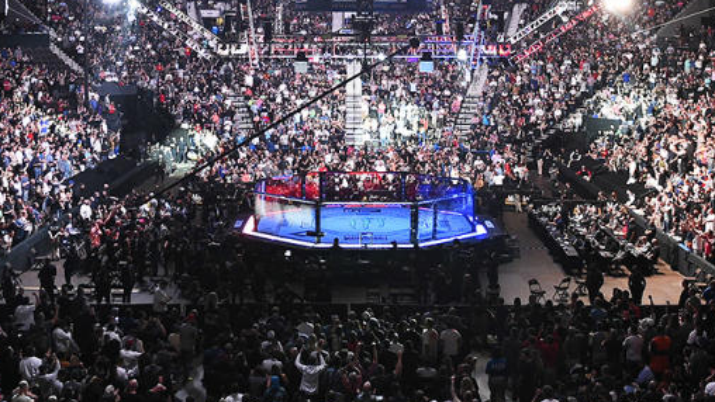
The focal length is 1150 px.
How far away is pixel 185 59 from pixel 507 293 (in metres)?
20.2

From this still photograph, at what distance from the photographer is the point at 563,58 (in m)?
38.2

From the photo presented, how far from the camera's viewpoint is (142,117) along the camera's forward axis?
114ft

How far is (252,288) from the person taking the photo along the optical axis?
62.2 feet

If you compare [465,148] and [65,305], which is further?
[465,148]

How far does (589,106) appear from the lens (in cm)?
3490

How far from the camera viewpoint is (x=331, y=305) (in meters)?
18.0

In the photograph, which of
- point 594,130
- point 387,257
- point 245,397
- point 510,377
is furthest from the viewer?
point 594,130

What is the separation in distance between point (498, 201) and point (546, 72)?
12056 millimetres

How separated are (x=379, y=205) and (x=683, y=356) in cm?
998

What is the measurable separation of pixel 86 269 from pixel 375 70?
1934 cm

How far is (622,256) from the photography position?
22.2 meters

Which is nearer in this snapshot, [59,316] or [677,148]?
[59,316]

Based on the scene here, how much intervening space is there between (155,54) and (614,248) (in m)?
20.4

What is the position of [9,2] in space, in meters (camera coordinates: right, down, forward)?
(-11.84, -6.77, 38.92)

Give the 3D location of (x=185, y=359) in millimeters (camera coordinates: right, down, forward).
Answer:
(-2148, 1969, 14462)

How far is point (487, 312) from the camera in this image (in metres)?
16.0

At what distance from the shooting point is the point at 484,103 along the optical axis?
3591cm

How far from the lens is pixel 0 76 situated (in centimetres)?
3116

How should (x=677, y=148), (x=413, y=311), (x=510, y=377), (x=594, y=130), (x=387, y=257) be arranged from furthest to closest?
(x=594, y=130)
(x=677, y=148)
(x=387, y=257)
(x=413, y=311)
(x=510, y=377)

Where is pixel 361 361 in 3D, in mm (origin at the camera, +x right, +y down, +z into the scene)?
(41, 1787, 12867)

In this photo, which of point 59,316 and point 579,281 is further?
point 579,281

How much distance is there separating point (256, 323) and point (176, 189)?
48.3 feet
